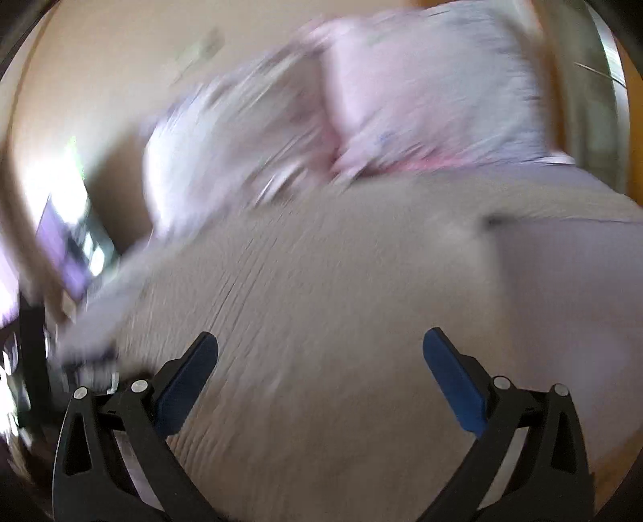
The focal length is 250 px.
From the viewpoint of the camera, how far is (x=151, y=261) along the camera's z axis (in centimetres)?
46.9

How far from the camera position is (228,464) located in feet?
0.368

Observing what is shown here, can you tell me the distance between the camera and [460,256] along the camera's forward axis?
0.649 ft

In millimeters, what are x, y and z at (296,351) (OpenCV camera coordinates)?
(-18, 67, 179)

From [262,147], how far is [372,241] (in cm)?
31.0

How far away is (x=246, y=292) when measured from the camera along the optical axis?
262 millimetres

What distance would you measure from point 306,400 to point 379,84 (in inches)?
17.71

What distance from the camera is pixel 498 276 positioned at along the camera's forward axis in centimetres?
16.6

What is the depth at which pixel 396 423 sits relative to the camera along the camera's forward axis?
0.113 meters

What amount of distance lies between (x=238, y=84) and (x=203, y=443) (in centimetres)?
57.3

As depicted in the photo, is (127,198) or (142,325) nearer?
(142,325)

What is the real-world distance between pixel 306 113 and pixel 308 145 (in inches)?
2.62

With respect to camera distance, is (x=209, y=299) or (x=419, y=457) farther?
(x=209, y=299)

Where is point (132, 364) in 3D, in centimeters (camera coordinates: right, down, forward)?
(-22.5, 12.1, 21.1)

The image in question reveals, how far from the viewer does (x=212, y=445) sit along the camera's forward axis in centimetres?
12.6

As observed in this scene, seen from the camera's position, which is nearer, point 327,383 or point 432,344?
point 432,344

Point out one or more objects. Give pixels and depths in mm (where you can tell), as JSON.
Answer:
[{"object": "lilac sheet", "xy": [563, 289]}, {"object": "beige sweater", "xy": [342, 301], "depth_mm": 208}, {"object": "pillows", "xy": [422, 100], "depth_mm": 318}]

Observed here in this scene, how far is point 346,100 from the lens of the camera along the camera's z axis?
15.11 inches
